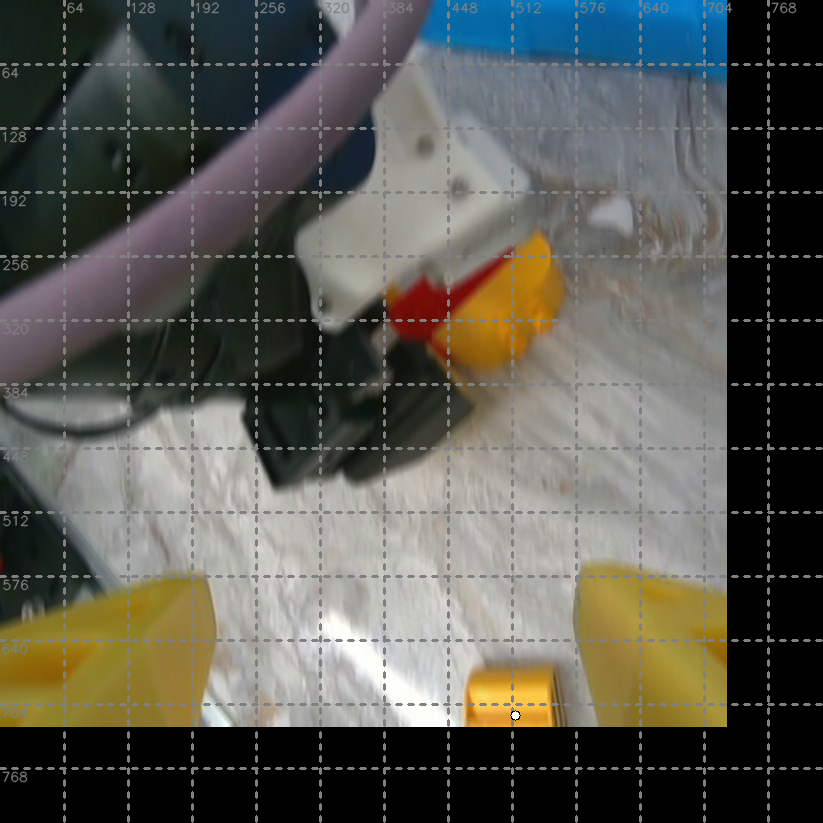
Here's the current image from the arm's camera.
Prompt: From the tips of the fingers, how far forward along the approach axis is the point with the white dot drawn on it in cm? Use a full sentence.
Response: The fingertips would draw level with the point with the white dot drawn on it after a forward move of 6.8 centimetres.

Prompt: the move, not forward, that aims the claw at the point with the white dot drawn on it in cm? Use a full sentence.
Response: To center the point with the white dot drawn on it on the tool axis, the gripper moves 4.4 centimetres right and 12.7 centimetres down.

